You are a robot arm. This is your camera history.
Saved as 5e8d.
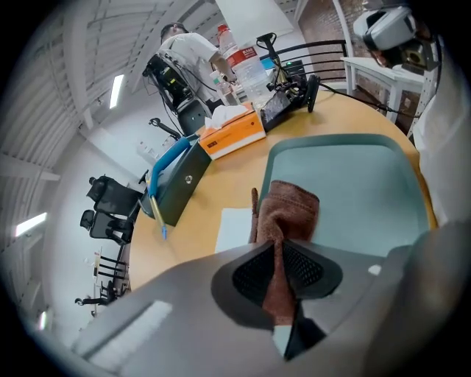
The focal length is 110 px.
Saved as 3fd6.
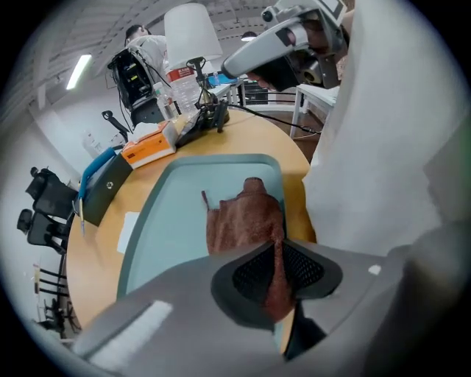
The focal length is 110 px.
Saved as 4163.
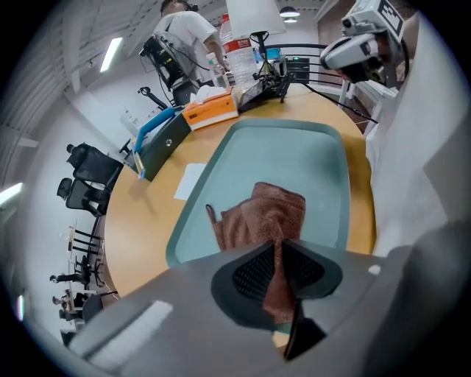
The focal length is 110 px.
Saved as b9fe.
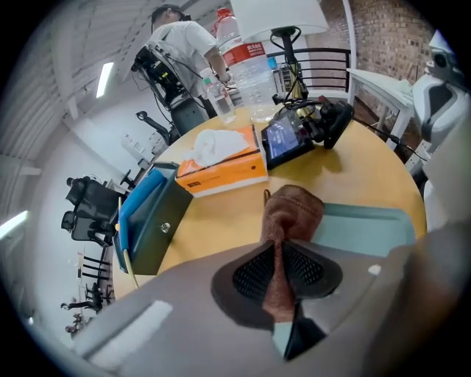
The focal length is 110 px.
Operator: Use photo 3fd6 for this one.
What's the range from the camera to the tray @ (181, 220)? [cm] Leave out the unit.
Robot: 16.0
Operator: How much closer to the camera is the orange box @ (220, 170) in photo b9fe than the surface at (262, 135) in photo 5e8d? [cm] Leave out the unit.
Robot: 7.7
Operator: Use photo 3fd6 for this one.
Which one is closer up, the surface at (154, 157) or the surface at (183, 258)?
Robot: surface at (183, 258)
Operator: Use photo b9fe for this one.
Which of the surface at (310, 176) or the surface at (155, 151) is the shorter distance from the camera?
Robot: surface at (310, 176)
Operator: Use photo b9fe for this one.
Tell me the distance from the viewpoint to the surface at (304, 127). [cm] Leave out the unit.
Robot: 15.4
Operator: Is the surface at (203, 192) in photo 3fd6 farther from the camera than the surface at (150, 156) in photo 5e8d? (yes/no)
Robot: No.
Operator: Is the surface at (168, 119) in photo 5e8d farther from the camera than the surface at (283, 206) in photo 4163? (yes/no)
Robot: Yes.
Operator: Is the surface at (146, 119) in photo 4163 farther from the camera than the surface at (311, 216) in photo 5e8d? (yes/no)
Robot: Yes.
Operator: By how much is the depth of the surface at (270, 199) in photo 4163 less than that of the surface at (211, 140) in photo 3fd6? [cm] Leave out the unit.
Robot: 15.4
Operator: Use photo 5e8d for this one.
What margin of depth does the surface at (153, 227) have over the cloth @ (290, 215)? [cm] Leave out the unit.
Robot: 17.8
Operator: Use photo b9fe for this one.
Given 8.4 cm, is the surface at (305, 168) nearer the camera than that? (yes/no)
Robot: No.
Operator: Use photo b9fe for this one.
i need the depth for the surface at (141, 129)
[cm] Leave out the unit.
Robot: 266.4
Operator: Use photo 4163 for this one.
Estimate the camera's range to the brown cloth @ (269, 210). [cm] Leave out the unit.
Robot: 12.8
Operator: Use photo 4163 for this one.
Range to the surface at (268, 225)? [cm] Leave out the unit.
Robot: 11.8
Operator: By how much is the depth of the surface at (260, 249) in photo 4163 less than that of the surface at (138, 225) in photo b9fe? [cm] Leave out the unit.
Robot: 8.0
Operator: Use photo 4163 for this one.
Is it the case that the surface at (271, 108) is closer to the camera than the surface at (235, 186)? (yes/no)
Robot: No.
